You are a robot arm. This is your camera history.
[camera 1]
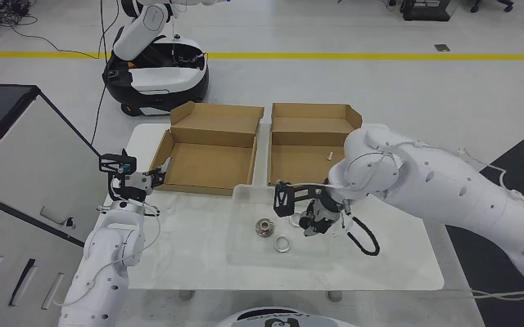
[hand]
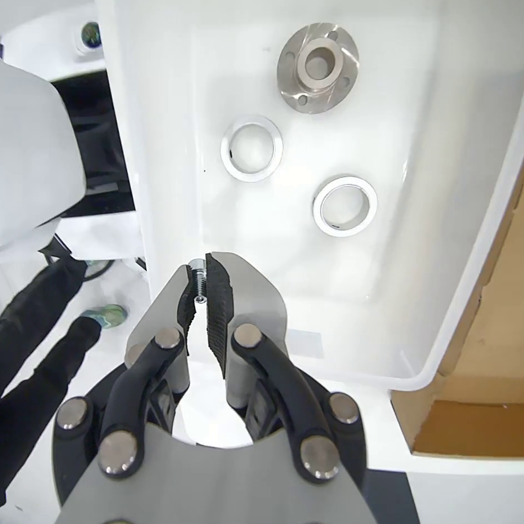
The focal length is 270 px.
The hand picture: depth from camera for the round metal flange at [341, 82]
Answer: Roughly 6.9 in.
